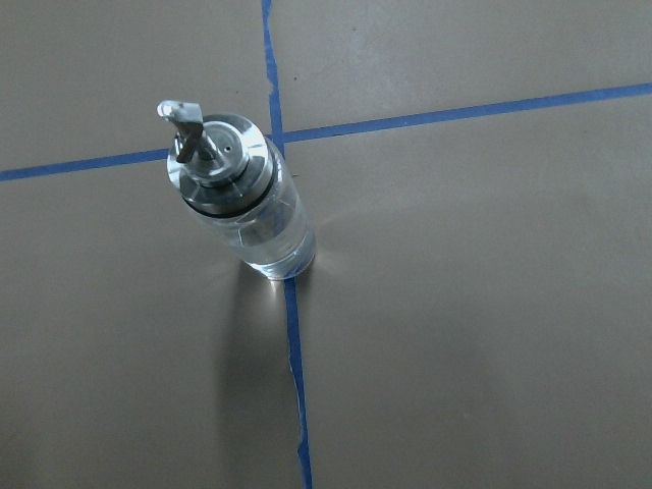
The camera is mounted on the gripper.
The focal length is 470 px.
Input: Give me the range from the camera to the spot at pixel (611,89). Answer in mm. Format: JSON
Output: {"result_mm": 410}
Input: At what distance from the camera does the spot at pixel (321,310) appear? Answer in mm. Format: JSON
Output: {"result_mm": 376}
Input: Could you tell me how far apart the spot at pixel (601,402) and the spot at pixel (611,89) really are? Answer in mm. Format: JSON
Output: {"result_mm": 264}
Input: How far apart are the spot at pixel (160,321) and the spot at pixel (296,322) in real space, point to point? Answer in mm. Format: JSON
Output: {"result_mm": 111}
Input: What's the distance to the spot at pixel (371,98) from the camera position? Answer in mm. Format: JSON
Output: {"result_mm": 422}
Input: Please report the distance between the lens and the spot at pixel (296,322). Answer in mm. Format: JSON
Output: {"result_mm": 375}
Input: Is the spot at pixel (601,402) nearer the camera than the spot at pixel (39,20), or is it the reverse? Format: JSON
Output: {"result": "spot at pixel (601,402)"}
